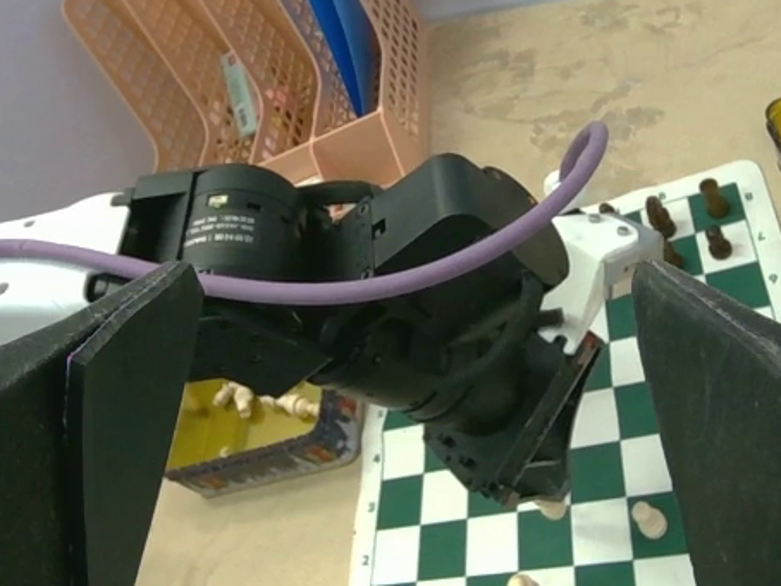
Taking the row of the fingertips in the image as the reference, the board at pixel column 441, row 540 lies below it.
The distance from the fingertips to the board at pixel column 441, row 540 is 41.7cm.
